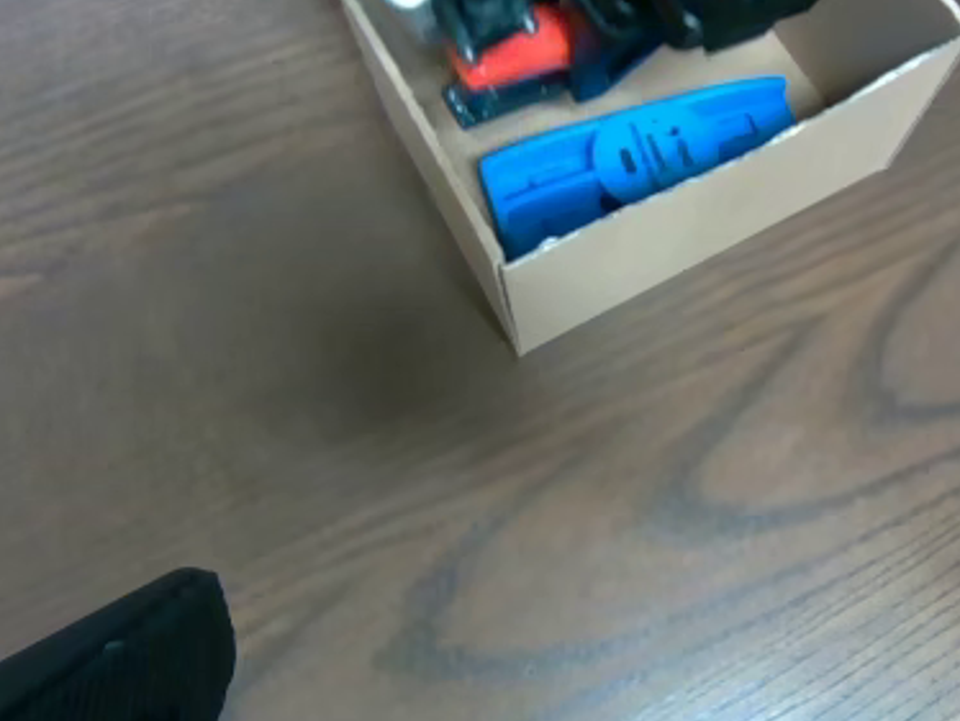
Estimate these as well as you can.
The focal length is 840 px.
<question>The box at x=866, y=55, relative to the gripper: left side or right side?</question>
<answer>right</answer>
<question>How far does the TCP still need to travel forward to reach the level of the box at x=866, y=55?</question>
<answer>about 29.4 centimeters</answer>
